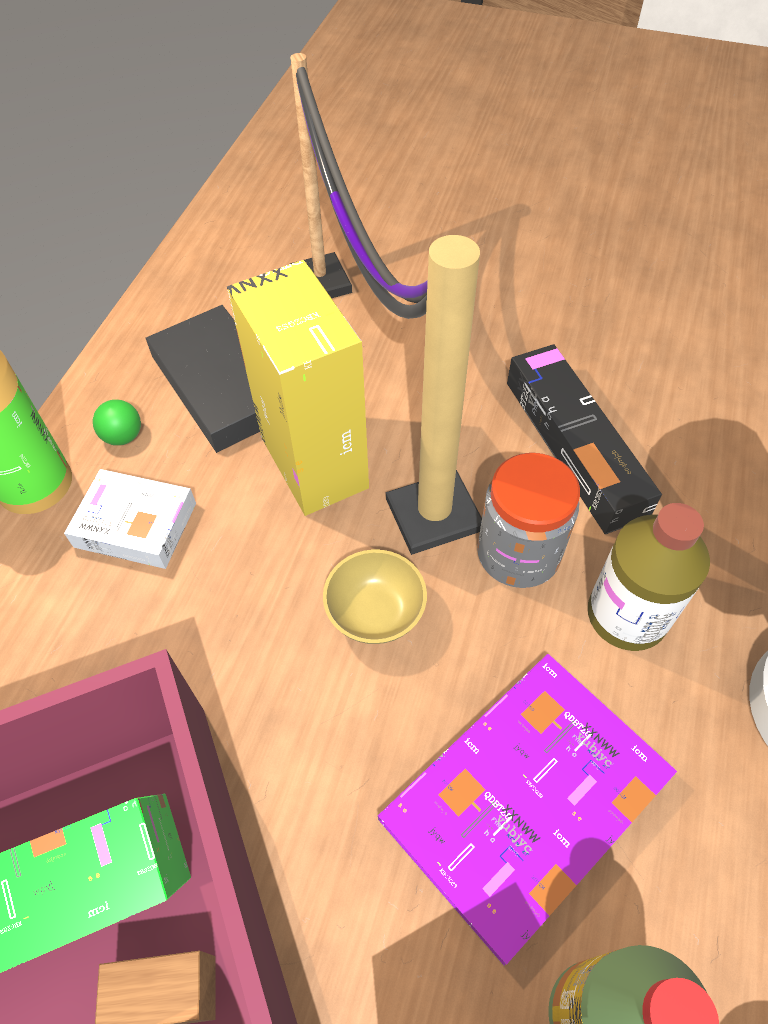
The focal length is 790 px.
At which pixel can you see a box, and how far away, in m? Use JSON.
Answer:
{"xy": [304, 383], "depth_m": 0.567}

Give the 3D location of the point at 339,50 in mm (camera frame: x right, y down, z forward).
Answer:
(-64, -662, 1131)

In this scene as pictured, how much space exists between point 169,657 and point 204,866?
0.511 ft

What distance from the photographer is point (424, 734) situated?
23.43 inches

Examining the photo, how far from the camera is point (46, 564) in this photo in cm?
67.9

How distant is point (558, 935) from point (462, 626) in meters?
0.229

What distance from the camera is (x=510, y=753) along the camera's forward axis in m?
0.573

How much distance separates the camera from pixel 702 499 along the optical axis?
0.707 meters

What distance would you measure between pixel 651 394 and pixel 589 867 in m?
0.448

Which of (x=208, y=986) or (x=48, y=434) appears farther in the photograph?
(x=48, y=434)

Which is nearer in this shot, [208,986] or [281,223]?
[208,986]

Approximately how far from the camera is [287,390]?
564 millimetres

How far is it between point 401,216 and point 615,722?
0.628m

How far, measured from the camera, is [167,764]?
58.2cm

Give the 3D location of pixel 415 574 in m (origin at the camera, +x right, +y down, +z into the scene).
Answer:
(0.026, 0.051, 0.639)

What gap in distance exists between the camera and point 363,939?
522 mm

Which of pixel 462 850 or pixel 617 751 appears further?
pixel 617 751

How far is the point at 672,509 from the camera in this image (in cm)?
53.4

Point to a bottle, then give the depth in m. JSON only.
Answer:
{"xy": [649, 577], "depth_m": 0.546}
